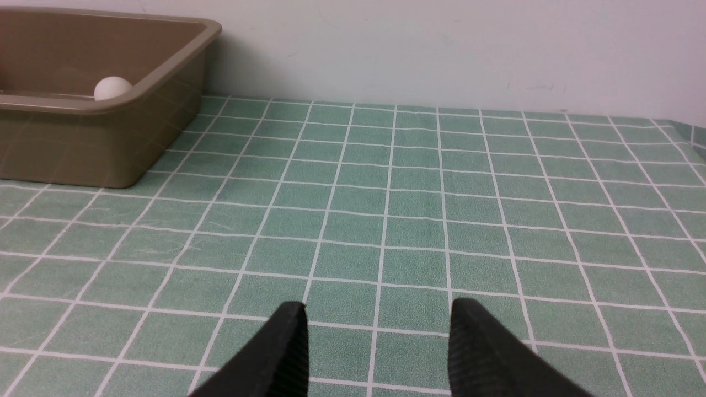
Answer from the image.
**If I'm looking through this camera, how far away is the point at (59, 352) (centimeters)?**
28.4 centimeters.

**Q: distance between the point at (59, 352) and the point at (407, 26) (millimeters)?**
427 millimeters.

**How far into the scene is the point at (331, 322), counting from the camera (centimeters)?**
30.9 centimeters.

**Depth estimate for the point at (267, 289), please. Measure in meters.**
0.330 meters.

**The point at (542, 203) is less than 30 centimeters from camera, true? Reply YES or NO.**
NO.

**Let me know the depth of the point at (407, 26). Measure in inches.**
20.8 inches.

